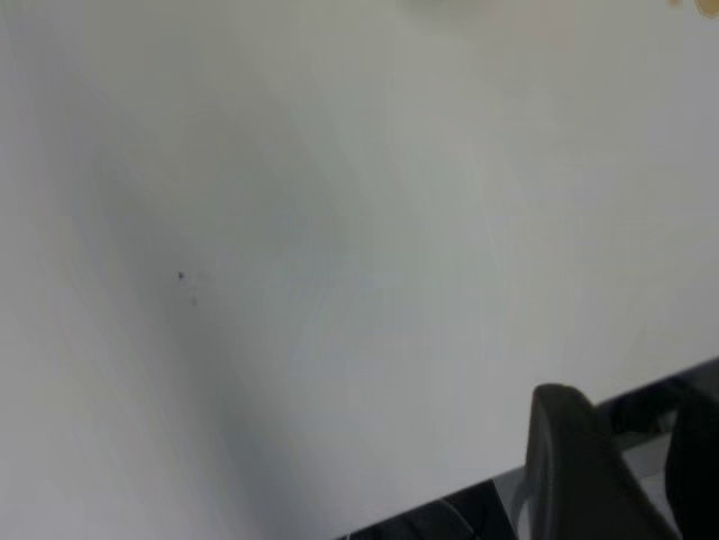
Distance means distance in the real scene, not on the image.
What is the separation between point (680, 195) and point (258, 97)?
11.61 inches

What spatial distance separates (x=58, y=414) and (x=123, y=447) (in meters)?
0.049

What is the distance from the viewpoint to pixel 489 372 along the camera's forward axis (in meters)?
0.496

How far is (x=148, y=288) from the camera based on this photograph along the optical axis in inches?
18.65

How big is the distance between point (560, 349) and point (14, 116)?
40.1 cm

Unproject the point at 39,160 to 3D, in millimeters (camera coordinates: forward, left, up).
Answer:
(456, 214, 77)

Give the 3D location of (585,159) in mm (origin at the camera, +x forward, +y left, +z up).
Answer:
(472, -149, 81)

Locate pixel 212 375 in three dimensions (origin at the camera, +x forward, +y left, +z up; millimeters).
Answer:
(487, 109, -68)

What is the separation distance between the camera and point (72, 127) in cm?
45.3

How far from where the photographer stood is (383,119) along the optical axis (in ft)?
1.513

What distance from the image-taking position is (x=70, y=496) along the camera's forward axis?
49.8cm

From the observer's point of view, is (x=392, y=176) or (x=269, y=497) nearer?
(x=392, y=176)

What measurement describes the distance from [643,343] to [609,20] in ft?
0.734

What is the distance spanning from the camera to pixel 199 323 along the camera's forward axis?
48.0cm

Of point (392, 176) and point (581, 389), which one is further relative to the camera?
point (581, 389)

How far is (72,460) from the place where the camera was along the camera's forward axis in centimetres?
49.3

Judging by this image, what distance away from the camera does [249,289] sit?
47.7cm

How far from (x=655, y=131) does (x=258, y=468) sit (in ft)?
1.194

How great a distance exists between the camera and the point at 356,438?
0.500 m

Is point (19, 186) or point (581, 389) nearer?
point (19, 186)

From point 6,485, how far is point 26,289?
5.68 inches
